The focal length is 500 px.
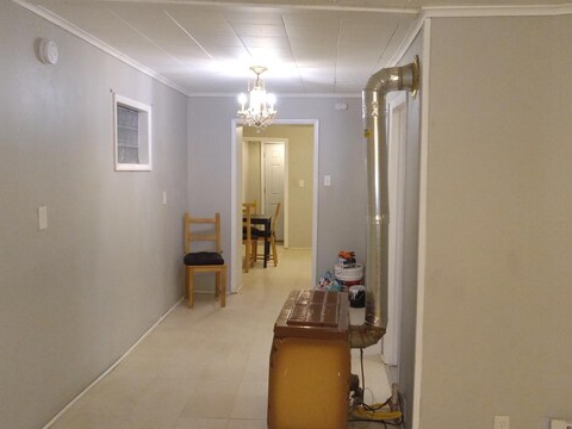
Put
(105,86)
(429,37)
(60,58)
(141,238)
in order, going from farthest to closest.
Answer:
(141,238) → (105,86) → (60,58) → (429,37)

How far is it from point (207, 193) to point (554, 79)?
3886 mm

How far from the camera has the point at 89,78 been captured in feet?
9.96

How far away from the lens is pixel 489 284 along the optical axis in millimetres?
2263

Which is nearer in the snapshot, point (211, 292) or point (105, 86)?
point (105, 86)

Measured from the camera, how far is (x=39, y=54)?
2473 millimetres

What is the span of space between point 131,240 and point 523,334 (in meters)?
2.72

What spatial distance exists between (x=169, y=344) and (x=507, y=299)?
2.63 meters

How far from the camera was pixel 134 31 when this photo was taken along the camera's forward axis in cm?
284

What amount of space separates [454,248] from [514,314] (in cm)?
40

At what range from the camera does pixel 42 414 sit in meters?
2.59

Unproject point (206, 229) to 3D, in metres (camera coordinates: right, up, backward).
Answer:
(-0.86, -0.16, -5.49)

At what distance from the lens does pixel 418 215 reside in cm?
230

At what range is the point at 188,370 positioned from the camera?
11.4 feet

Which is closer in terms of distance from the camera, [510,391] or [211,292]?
[510,391]

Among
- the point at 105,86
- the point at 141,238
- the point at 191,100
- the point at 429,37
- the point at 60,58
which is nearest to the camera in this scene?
the point at 429,37

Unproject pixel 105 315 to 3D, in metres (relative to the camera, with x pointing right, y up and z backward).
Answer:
(-1.19, -0.66, -3.32)

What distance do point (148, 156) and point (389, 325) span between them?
2.33m

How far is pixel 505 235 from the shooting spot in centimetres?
224

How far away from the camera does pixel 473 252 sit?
7.41ft

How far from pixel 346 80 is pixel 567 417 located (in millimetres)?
3100

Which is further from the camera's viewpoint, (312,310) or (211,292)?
(211,292)

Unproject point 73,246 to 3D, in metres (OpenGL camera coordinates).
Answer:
(-1.21, -0.18, -2.87)
